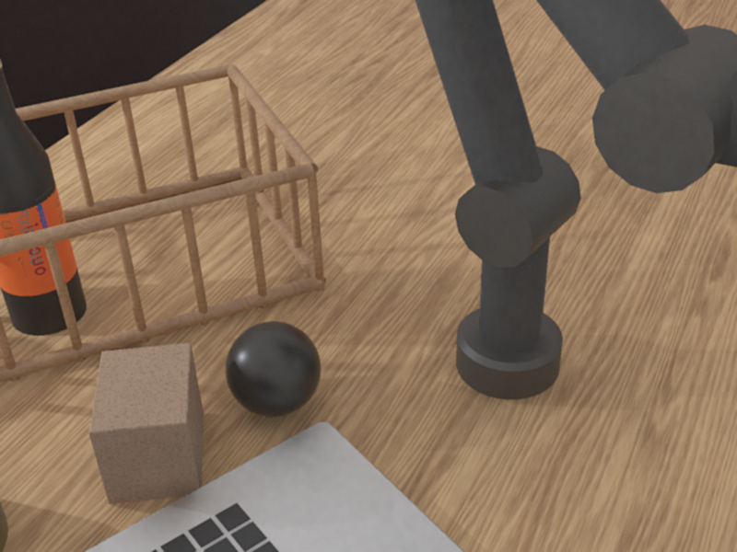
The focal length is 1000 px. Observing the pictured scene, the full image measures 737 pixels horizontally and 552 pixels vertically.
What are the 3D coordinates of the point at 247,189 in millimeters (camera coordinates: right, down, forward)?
(-89, -63, 734)

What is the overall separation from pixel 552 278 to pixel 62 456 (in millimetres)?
407

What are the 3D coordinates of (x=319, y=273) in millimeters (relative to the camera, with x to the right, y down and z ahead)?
(-40, -2, 809)

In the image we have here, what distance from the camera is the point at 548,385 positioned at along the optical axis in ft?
2.333

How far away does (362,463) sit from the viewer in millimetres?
651

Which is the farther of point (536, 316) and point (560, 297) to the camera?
point (560, 297)

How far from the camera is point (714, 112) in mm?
425

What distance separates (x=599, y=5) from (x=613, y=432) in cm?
32.8

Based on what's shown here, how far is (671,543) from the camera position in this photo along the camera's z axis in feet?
1.989

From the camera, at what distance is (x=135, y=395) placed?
0.630 meters

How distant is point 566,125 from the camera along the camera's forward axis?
103.3cm

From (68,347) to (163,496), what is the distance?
0.169 meters

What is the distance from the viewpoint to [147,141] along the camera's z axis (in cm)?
103.5

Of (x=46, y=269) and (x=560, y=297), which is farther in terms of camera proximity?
(x=560, y=297)

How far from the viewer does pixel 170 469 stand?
2.073ft

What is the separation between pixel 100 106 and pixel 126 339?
0.907 metres

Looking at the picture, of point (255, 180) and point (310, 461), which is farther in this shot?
point (255, 180)
